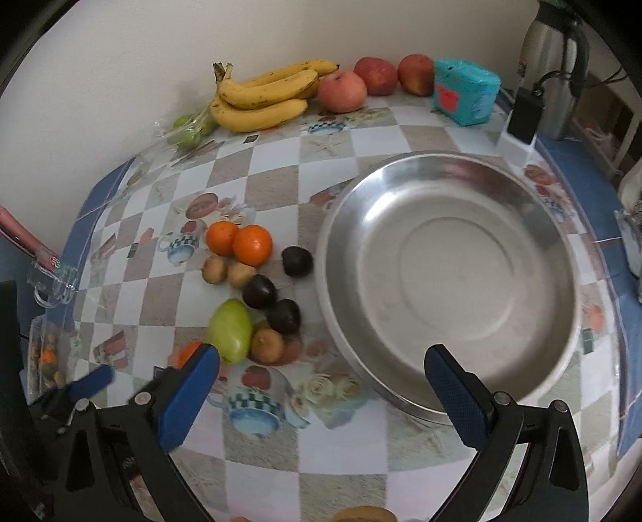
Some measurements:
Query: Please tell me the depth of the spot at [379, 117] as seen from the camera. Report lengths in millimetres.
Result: 282 mm
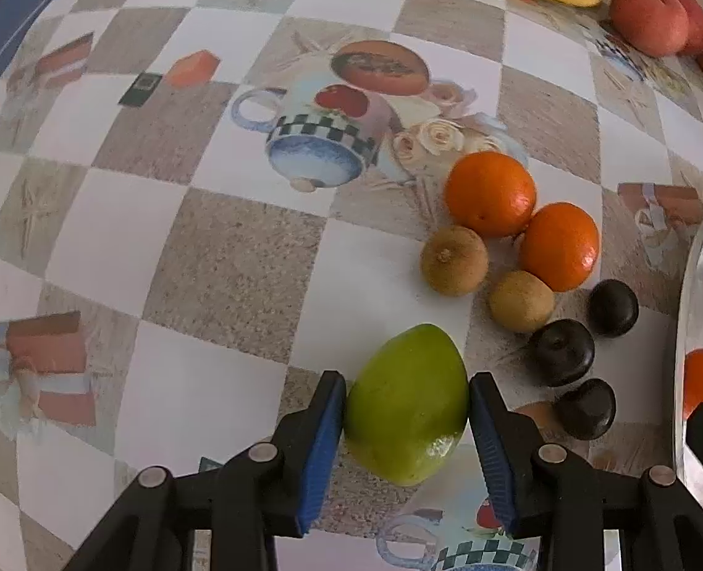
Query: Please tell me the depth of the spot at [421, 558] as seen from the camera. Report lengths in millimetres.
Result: 121 mm
